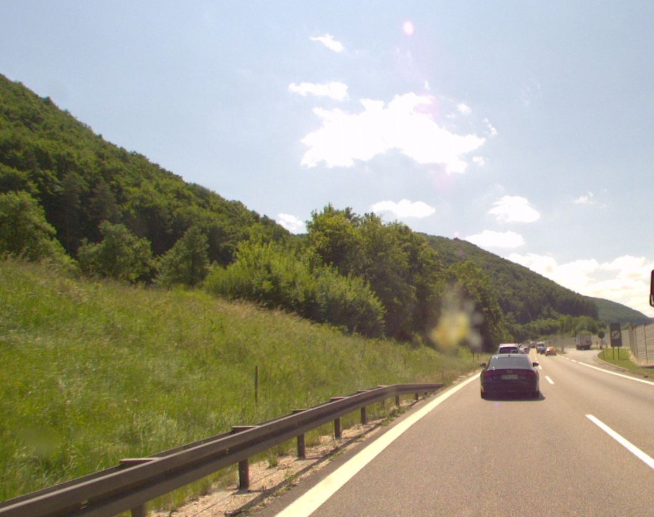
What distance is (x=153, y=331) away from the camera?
15.3 metres

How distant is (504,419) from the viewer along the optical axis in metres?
11.7

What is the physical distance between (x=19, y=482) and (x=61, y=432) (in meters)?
2.29

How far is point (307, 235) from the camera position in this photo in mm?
59277

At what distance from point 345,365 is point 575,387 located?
963 centimetres

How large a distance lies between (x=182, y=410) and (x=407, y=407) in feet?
19.4

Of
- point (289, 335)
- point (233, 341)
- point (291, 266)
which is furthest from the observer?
point (291, 266)

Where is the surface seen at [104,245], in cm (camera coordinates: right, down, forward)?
(-2776, -99, 8694)

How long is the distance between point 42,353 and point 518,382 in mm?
11464

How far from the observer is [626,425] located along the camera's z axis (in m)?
9.70

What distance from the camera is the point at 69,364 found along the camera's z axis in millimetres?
11507

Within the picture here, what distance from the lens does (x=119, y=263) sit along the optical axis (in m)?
83.1

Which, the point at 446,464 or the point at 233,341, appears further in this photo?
the point at 233,341

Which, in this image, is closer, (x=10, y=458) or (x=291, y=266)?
(x=10, y=458)

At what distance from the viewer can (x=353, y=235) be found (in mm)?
54447

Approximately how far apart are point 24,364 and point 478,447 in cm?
758

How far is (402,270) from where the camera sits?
53619 millimetres

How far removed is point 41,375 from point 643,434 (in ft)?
33.2

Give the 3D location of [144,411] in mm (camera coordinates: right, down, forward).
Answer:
(-2930, 2589, 10453)

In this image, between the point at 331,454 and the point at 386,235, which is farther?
the point at 386,235

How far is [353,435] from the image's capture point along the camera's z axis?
34.3 feet

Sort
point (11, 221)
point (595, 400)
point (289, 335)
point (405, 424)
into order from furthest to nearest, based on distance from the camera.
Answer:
point (11, 221) > point (289, 335) > point (595, 400) > point (405, 424)

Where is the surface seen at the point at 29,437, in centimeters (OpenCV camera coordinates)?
(-373, 238, 846)
